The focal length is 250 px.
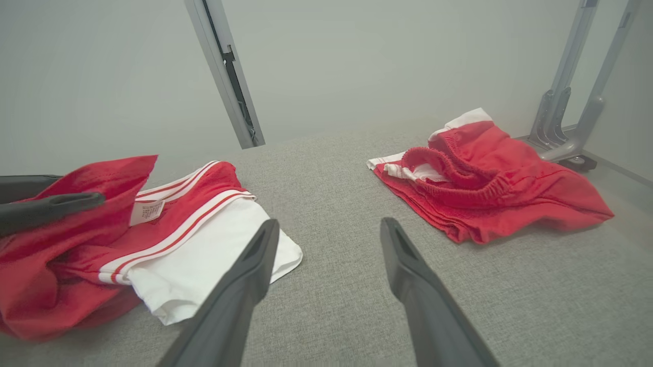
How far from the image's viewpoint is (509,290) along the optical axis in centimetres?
17.0

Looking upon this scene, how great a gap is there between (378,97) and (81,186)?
2.226 feet

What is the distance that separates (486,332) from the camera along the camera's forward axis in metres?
0.153

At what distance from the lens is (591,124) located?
70.0cm

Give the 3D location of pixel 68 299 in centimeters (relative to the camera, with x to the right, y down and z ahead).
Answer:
(-18.8, 8.4, 17.6)

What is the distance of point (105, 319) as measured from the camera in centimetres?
18.9

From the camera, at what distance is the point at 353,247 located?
218 mm

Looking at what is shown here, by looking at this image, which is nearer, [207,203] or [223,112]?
[207,203]

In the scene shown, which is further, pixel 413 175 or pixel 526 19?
pixel 526 19

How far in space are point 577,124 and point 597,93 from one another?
0.323 feet

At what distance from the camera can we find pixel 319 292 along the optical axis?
0.189 meters

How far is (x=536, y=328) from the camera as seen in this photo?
150 mm

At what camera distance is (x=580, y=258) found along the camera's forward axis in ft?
0.588

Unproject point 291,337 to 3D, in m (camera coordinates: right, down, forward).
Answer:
(-0.023, 0.102, 0.169)

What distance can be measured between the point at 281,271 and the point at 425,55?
699mm

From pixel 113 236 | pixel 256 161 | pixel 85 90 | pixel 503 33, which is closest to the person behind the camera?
pixel 113 236

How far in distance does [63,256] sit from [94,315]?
52 millimetres
